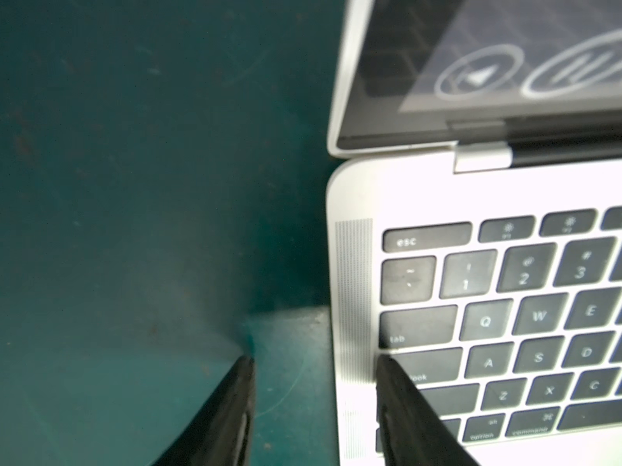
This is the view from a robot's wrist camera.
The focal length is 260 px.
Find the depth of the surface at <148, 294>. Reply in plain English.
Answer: Looks like 0.089 m.
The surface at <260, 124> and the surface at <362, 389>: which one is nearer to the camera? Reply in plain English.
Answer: The surface at <260, 124> is in front.
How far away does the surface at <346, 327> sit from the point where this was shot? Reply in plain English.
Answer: It's about 0.092 m away.
